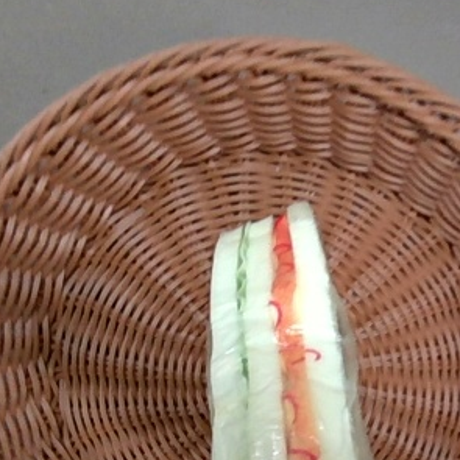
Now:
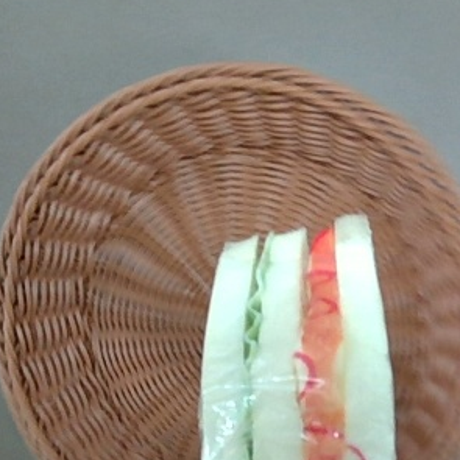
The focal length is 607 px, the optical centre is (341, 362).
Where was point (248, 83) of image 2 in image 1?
[278, 65]
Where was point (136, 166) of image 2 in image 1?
[122, 173]
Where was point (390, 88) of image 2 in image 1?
[440, 85]
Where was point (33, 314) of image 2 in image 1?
out of view
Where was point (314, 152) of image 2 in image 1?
[353, 159]
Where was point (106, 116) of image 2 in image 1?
[87, 103]
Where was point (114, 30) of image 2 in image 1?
[94, 4]
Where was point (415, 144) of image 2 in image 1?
out of view
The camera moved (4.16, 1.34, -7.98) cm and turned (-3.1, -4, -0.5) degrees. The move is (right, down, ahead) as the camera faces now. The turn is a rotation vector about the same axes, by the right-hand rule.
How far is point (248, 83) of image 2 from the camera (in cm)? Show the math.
In image 1: (278, 65)
Lens distortion: small
Without the rotation = (278, 65) rotated by (3.1, 4, 0.5) degrees = (322, 24)
Shift in x = 322 - 248 = 74 px
Pixels from centre = 322 - 341 = -19 px
Depth = (focal length · move right - pixels from centre · move ahead) / shift = (607 · 4.16 - (-19) · (-7.98)) / 74 = (2525.12 - 151.62) / 74 = 2373.5 / 74 = 32.1 cm
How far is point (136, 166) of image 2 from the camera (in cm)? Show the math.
In image 1: (122, 173)
Lens distortion: small
Without the rotation = (122, 173) rotated by (3.1, 4, 0.5) degrees = (167, 139)
Shift in x = 167 - 136 = 31 px
Pixels from centre = 167 - 341 = -174 px
Depth = (focal length · move right - pixels from centre · move ahead) / shift = (607 · 4.16 - (-174) · (-7.98)) / 31 = (2525.12 - 1388.52) / 31 = 1136.6 / 31 = 36.7 cm
